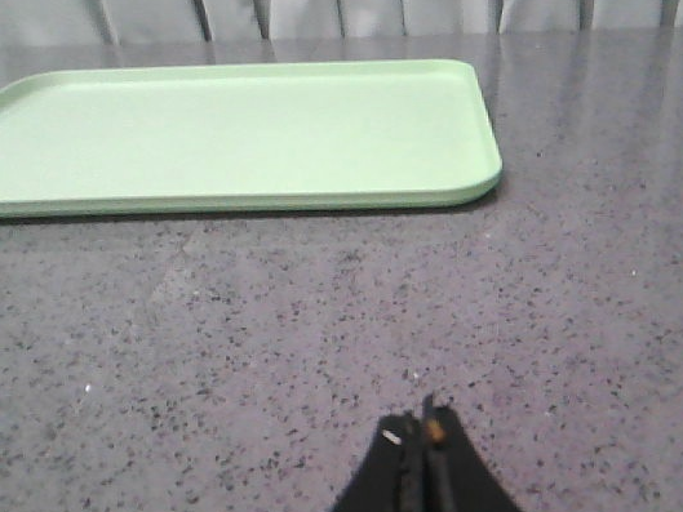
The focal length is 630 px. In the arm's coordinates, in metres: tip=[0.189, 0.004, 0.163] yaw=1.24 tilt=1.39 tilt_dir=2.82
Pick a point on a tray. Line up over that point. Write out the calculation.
Tray: pixel (381, 134)
Spot straight below the gripper: below the image
Offset right in the image ≈ -0.025 m
Offset up in the image ≈ 0.336 m
Image right, in the arm's axes = (cos(yaw), sin(yaw)) = (cos(1.24), sin(1.24)) = (0.325, 0.946)
Image up, in the arm's axes = (-sin(yaw), cos(yaw)) = (-0.946, 0.325)
Move = offset right × image right + offset up × image up = -0.025 × (0.325, 0.946) + 0.336 × (-0.946, 0.325) = (-0.326, 0.086) m
Goal = tip + move = (0.189, 0.004) + (-0.326, 0.086) = (-0.137, 0.090) m
Length of the move = √((-0.326)² + 0.086²) = 0.337 m
Lined up before the move (within 0.02 m)? 0.337 ≥ 0.02, so no
